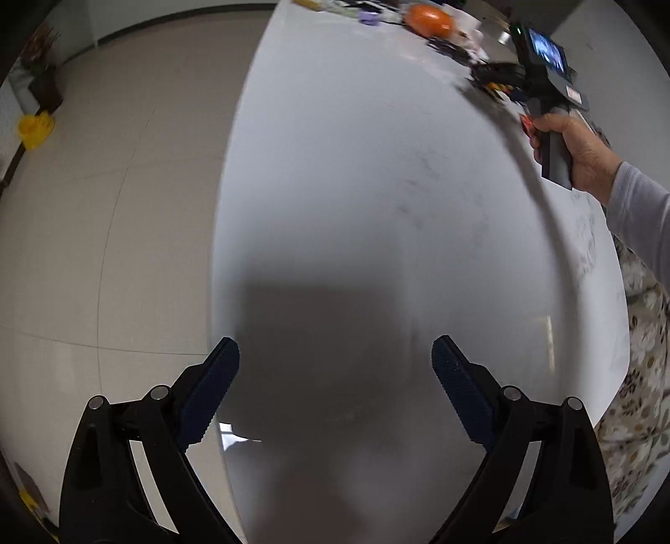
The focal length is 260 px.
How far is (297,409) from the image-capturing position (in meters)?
0.142

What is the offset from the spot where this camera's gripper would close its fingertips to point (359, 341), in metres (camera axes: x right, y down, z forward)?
(0.016, 0.011, 0.034)

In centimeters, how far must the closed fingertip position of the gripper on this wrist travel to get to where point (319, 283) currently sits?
4.9

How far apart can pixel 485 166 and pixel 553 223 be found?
156 millimetres

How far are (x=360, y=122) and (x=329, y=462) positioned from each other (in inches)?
11.49

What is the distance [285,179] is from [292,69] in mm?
182

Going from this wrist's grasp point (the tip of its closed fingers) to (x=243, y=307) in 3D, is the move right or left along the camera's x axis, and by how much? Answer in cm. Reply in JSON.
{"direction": "left", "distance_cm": 5.8}

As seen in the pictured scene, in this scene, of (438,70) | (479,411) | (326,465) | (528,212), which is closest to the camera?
(479,411)

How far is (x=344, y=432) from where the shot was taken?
0.144 m

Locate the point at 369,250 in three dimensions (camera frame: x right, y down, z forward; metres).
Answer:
(0.025, -0.016, 0.186)

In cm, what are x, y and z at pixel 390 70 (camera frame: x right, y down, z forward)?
(8.1, -29.8, 28.8)

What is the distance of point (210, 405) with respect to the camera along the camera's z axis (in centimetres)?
8.3

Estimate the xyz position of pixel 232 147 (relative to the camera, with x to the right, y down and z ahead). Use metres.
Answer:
(-0.087, -0.105, 0.185)

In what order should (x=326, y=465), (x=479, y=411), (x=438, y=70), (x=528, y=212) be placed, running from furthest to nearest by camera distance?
(x=438, y=70), (x=528, y=212), (x=326, y=465), (x=479, y=411)

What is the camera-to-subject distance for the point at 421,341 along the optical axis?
17.5 cm

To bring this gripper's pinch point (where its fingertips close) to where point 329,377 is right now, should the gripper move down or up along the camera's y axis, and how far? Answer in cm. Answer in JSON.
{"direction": "down", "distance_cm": 3.2}

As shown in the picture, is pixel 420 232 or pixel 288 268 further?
pixel 420 232

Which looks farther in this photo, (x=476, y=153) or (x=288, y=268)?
(x=476, y=153)

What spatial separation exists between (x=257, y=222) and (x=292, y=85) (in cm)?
18.1

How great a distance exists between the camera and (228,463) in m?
0.119

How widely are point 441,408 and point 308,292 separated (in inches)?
5.26

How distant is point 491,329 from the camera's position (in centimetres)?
19.4

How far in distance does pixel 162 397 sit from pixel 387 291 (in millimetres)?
152

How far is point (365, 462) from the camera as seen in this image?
0.458 ft

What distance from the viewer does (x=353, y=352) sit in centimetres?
16.1

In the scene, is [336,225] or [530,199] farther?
[530,199]

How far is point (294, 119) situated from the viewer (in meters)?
0.209
